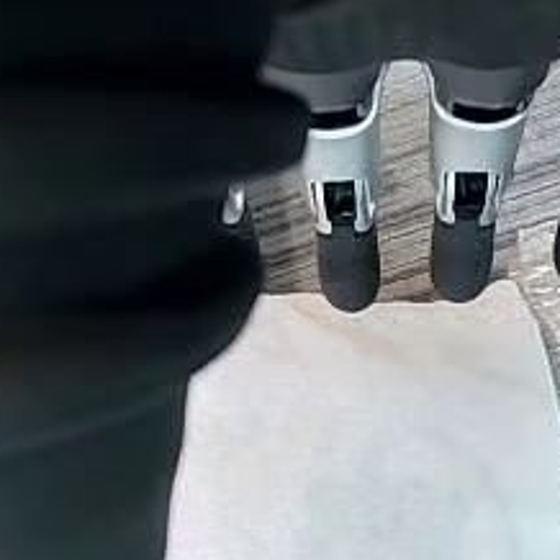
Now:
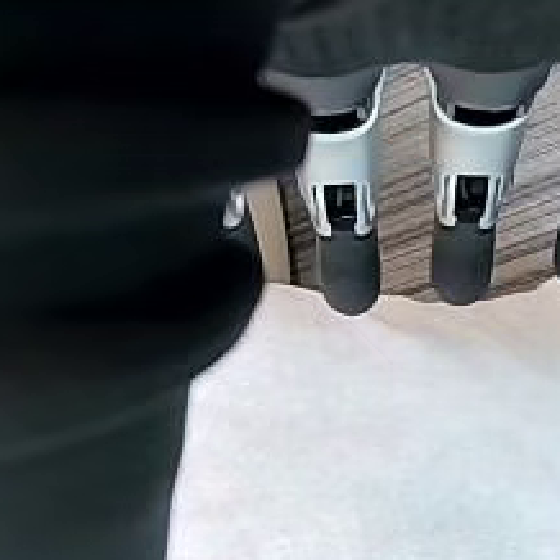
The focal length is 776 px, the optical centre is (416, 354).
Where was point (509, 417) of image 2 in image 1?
[448, 422]
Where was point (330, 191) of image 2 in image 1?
on the gripper
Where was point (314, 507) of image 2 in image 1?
[244, 513]
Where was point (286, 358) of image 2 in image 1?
hidden
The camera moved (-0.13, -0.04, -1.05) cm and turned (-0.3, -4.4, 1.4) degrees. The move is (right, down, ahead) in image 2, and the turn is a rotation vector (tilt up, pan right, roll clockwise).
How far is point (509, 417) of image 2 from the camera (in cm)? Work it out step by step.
Match in image 1: (448, 422)
Lens distortion: small
Without the rotation = (448, 422) rotated by (0.3, 4.4, -1.4) degrees = (510, 417)
Shift in x = 510 − 509 = 1 px, too small to triangulate
Depth ≈ 46.2 cm
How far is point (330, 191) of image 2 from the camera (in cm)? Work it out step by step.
Match in image 1: it moves with the camera, so can't triangulate
Depth ≈ 14.6 cm
